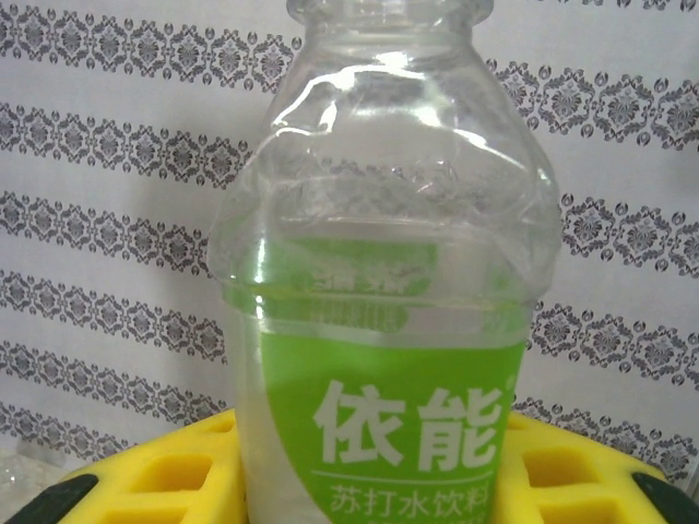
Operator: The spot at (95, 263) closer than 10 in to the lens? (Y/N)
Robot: N
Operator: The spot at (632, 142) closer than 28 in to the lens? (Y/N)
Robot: Y
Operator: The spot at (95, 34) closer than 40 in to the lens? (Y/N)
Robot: Y
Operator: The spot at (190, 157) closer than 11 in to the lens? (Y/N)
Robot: N
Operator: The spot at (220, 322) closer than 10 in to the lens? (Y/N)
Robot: N
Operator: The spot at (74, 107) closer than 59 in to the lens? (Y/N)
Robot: Y
